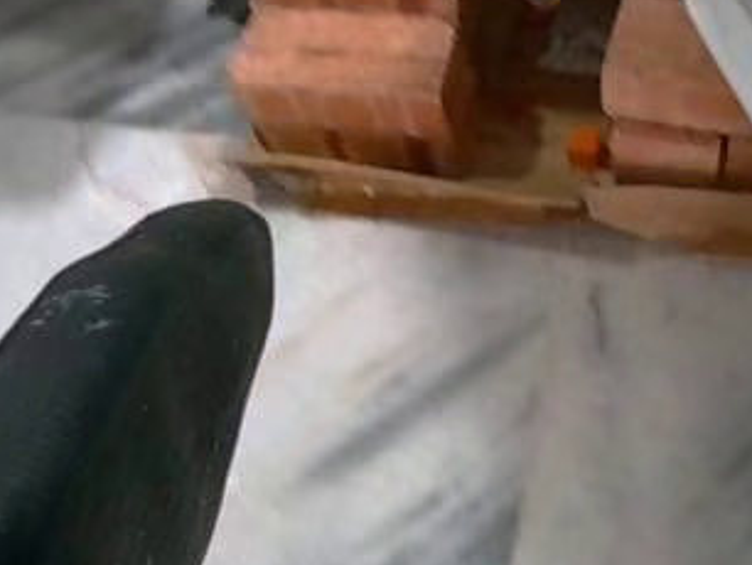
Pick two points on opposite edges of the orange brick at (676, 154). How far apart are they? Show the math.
Actual span ≈ 9.2 cm
Edge pixels: (609, 151), (720, 156)
Span in the image = √((720 - 609)² + (156 - 151)²) = 111 px
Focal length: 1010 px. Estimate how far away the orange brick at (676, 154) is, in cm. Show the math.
Distance = focal length · actual span / span in the image = 1010 · 9.2 / 111 = 83.7 cm
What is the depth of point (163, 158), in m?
1.024
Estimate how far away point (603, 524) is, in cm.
77.6
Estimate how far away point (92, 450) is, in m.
0.061
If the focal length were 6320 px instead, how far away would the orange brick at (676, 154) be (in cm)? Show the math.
Distance = focal length · actual span / span in the image = 6320 · 9.2 / 111 = 523.8 cm
